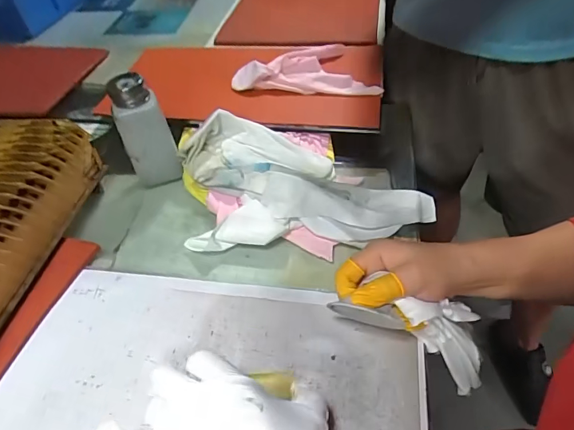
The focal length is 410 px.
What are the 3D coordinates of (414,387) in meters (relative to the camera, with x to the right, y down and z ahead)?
(0.101, 0.137, 0.321)

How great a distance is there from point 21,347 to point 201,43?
2.282ft

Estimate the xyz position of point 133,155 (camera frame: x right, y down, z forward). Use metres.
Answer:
(-0.177, -0.069, 0.490)

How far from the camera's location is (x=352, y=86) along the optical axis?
573 mm

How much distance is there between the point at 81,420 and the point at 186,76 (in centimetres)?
61.3

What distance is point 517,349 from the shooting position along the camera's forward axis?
99.9 centimetres

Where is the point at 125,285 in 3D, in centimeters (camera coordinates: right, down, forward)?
(-16.0, 7.0, 42.1)

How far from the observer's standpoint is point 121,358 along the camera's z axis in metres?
0.367

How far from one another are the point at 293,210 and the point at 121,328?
0.654ft

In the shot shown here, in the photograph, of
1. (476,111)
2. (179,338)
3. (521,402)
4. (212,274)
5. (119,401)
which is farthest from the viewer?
(521,402)

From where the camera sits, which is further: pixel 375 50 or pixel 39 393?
pixel 375 50

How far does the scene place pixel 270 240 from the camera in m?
0.430

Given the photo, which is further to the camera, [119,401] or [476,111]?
[476,111]

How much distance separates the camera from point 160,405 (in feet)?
0.839

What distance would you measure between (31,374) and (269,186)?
276 mm

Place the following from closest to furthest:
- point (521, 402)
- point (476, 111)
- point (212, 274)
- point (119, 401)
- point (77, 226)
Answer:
point (119, 401)
point (212, 274)
point (77, 226)
point (476, 111)
point (521, 402)

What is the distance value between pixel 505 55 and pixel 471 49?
0.045m

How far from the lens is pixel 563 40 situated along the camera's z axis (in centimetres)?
47.3

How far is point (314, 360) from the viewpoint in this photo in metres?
0.345

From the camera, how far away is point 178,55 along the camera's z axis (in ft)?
2.424

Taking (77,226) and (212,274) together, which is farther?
(77,226)

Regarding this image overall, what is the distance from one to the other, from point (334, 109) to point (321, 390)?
411 millimetres

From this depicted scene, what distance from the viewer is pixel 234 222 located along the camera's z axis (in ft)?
1.432
